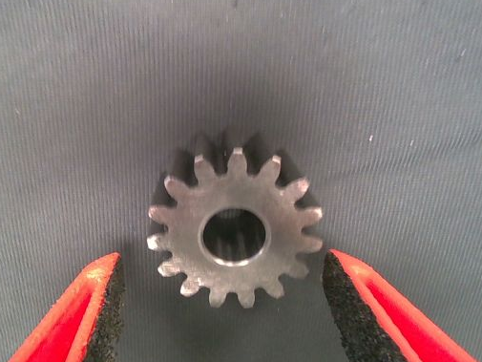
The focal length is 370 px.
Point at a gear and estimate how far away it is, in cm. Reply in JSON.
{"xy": [226, 251], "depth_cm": 9.1}
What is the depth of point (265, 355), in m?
0.131
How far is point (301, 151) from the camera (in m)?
0.104
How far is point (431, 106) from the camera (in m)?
0.099
